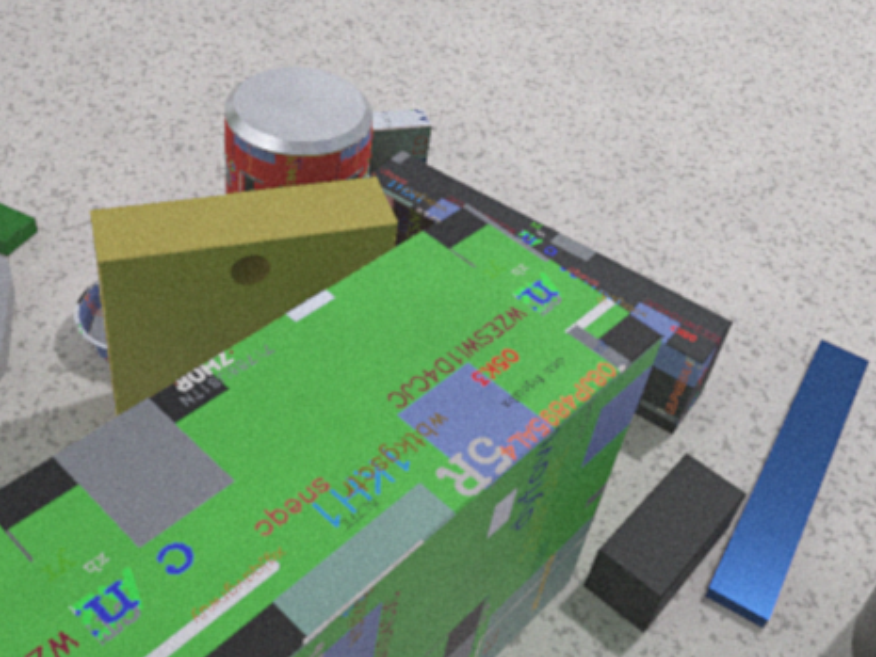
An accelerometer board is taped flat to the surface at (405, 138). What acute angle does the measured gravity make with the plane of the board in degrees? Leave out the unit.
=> 0
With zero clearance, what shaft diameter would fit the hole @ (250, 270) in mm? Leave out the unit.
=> 16
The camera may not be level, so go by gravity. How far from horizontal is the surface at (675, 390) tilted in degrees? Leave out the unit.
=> 90
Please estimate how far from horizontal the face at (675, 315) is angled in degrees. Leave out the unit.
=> 0
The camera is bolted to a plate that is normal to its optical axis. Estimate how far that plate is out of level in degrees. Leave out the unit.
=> 45
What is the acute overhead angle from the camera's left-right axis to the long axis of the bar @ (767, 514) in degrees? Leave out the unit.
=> 60
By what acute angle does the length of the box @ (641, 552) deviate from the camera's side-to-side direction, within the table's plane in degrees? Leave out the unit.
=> 49
